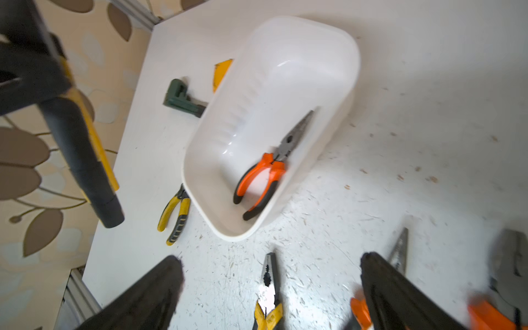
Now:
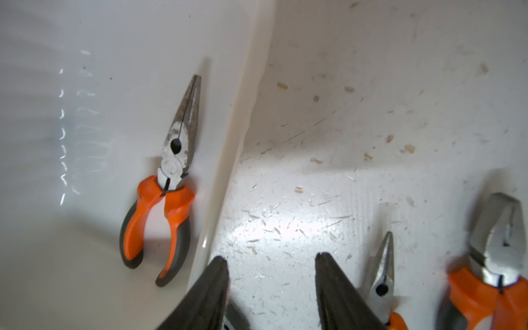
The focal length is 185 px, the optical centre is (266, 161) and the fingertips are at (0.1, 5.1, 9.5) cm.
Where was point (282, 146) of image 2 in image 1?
[344, 157]
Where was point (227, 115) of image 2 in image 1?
[318, 133]
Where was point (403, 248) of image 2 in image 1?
[423, 262]
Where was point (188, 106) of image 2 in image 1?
[303, 122]
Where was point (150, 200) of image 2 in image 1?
[266, 162]
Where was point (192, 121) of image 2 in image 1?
[302, 129]
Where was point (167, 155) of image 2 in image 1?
[283, 142]
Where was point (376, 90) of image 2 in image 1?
[411, 137]
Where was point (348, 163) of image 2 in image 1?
[385, 178]
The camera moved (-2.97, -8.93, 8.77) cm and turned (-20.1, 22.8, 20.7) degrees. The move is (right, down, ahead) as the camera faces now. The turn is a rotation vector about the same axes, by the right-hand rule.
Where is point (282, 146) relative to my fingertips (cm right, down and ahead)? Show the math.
Same point in image 1: (344, 157)
Lens distortion: small
Corrected for the turn = (344, 157) rotated by (20.1, -22.8, -20.7) degrees = (252, 77)
Parallax in y = 77 - 146 = -69 px
Pixels from centre = 77 - 161 = -84 px
Depth = (focal length * move down - pixels from centre * move ahead) / parallax = (185 * (-8.93) - (-84) * 8.77) / (-69) = (-1652.05 - (-736.68)) / (-69) = -915.37 / (-69) = 13.3 cm
Right of the camera = (x - centre x) * depth / focal length = (282 - 266) * 13.3 / 185 = 1.2 cm
Down from the camera = (y - centre y) * depth / focal length = (146 - 161) * 13.3 / 185 = -1.1 cm
From the fingertips = (right, down, depth) - fingertips = (1.2, -1.1, 13.3) - (0.1, 5.1, 9.5) = (1.1, -6.2, 3.8) cm
Between the fingers? no
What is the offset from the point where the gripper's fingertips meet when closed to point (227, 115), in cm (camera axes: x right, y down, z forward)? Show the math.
Same point in image 1: (318, 133)
Lens distortion: small
Corrected for the turn = (318, 133) rotated by (20.1, -22.8, -20.7) degrees = (218, 56)
Parallax in y = 56 - 115 = -59 px
Pixels from centre = 56 - 161 = -105 px
Depth = (focal length * move down - pixels from centre * move ahead) / parallax = (185 * (-8.93) - (-105) * 8.77) / (-59) = (-1652.05 - (-920.85)) / (-59) = -731.2 / (-59) = 12.4 cm
Right of the camera: about -2.6 cm
Down from the camera: about -2.9 cm
From the fingertips = (right, down, depth) - fingertips = (-2.6, -2.9, 12.4) - (0.1, 5.1, 9.5) = (-2.7, -8.0, 2.9) cm
Between the fingers? no
